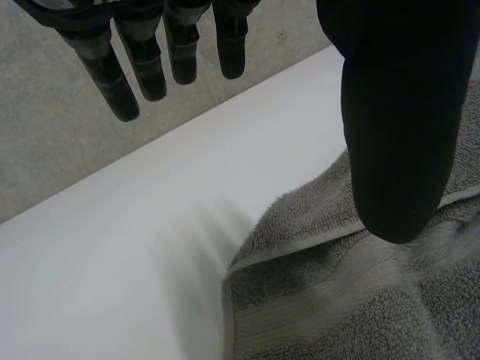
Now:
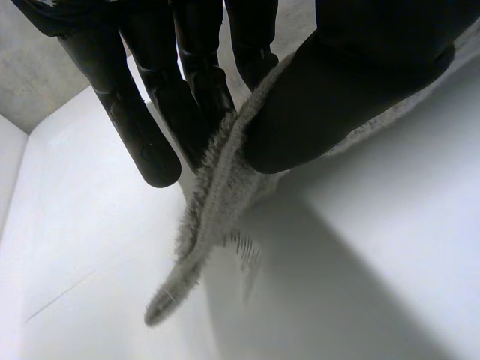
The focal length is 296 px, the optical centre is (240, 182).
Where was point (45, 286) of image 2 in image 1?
out of view
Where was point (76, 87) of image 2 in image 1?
[47, 190]
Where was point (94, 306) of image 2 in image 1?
out of view
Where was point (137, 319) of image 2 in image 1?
out of view
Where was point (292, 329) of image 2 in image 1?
out of view
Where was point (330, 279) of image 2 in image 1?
out of view
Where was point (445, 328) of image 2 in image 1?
out of view
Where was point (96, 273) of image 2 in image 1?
out of view
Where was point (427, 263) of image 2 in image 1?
out of view
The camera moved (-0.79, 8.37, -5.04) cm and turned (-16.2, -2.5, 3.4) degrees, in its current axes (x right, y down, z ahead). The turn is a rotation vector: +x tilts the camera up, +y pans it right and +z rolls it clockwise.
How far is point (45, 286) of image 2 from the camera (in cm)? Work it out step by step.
Match in image 1: out of view, so can't triangulate
Depth ≈ 30.9 cm
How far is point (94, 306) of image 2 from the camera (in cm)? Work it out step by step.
Match in image 1: out of view, so can't triangulate
Depth ≈ 26.4 cm
